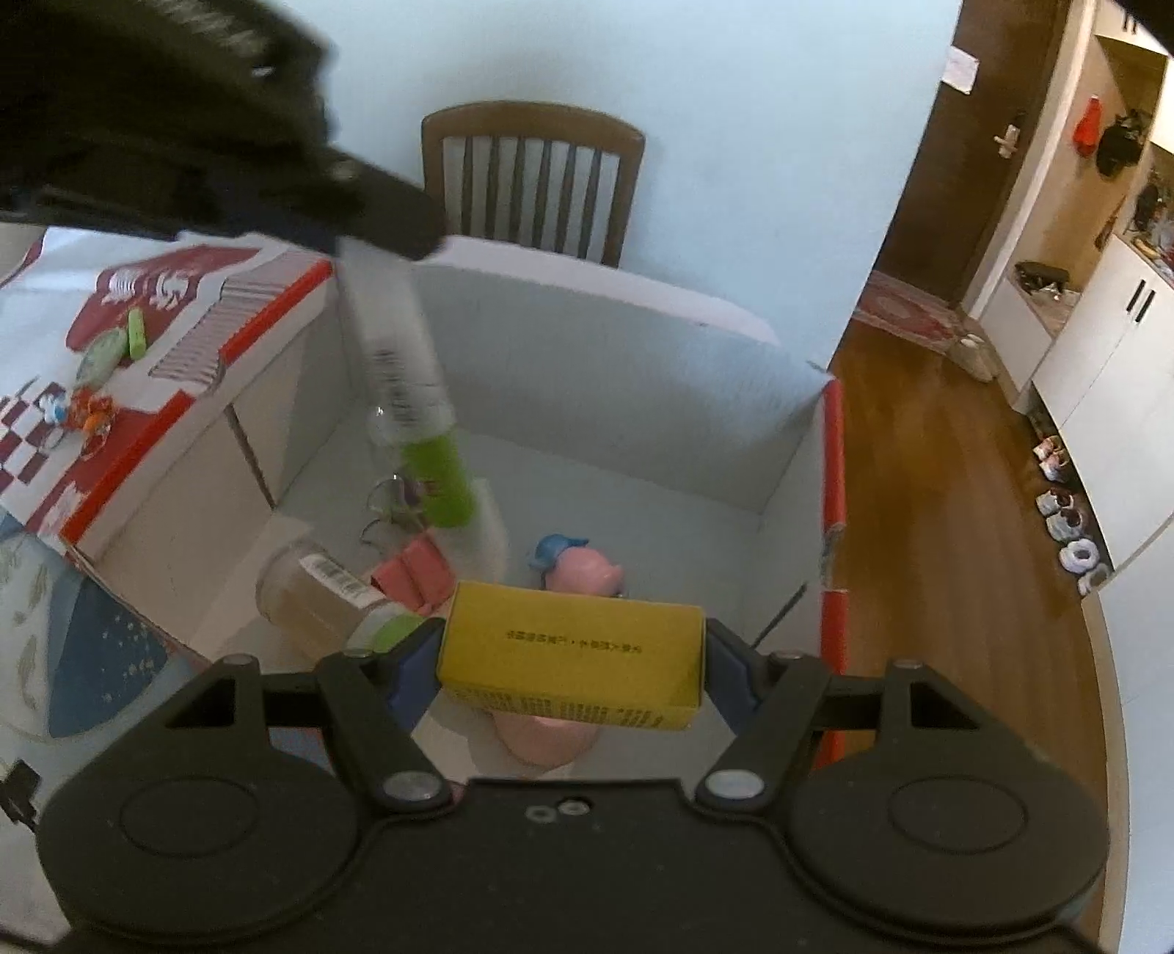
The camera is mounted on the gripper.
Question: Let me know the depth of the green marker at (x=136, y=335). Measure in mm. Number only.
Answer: 367

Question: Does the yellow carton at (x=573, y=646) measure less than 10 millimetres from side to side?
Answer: No.

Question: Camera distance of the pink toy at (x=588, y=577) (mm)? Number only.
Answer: 242

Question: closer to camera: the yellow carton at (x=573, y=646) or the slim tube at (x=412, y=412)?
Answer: yellow carton

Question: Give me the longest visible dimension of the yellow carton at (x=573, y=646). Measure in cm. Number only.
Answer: 5.9

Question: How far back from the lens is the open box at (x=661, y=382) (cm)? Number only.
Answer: 27.5

